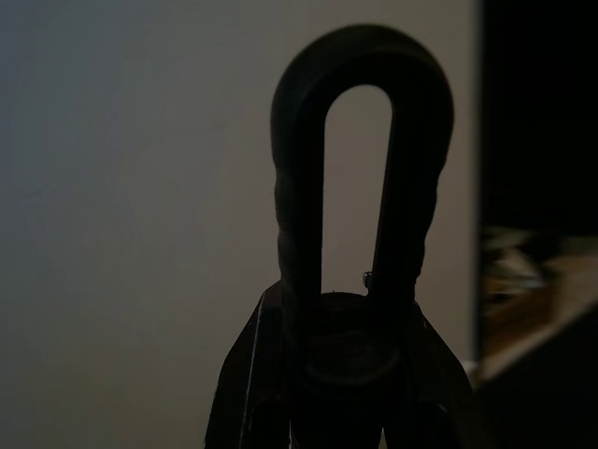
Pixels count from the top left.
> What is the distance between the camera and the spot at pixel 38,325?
36.0 centimetres.
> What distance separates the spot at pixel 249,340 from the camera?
7.3 centimetres.
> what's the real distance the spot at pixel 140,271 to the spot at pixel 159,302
4.3 centimetres.
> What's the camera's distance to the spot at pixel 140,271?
37.7 centimetres.
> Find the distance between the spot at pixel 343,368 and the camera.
7.0 centimetres.
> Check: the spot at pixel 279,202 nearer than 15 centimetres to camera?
Yes.
